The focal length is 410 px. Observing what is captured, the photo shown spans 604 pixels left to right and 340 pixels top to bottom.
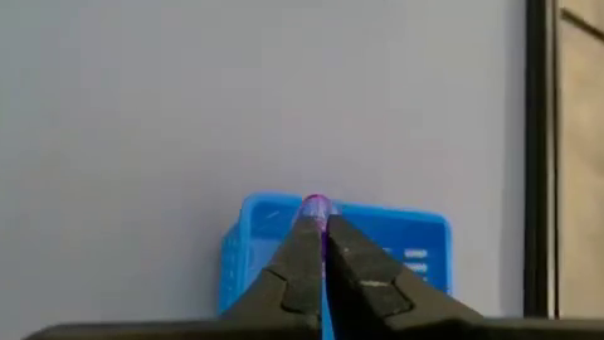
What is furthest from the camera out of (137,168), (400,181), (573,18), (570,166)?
(573,18)

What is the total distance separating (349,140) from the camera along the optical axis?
10.71 inches

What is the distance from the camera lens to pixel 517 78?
0.376 m

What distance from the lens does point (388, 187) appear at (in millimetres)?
282

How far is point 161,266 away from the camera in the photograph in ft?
0.658

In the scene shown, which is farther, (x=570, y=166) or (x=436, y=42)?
(x=570, y=166)

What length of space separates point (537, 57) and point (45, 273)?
411 millimetres

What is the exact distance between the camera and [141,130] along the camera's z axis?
0.207 meters

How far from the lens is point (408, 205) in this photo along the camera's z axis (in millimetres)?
288

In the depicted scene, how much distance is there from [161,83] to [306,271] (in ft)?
0.568

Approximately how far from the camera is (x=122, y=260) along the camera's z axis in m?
0.192

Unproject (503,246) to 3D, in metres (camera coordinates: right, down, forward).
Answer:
(0.160, 0.060, 0.330)

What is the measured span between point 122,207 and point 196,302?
0.061m

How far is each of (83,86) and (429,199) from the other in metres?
0.234

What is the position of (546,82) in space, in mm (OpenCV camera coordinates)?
(213, -76, 365)

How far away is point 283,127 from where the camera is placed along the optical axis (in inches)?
9.80

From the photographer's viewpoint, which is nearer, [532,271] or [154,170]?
[154,170]
